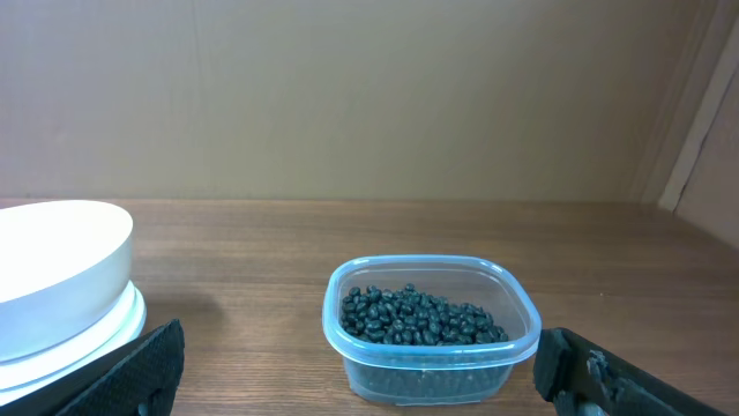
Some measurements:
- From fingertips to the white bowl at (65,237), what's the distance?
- Roughly 15.7in.
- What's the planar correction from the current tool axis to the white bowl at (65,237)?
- Left by 11.7in, down by 4.2in.
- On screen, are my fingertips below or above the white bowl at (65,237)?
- Below.
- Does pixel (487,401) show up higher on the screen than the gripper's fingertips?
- No.
